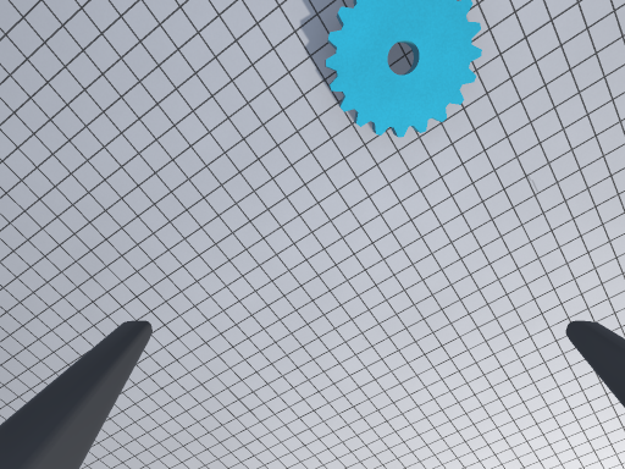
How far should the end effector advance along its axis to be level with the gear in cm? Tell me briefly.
Something like 6.8 cm.
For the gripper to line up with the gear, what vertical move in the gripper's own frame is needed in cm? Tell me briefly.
Go 6.0 cm up.
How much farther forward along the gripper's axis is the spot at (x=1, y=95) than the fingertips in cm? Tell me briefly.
7.5 cm.
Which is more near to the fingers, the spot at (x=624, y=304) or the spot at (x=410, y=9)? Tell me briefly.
The closer one is the spot at (x=410, y=9).
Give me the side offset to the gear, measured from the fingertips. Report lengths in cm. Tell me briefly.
Roughly 3.0 cm to the right for the gear.
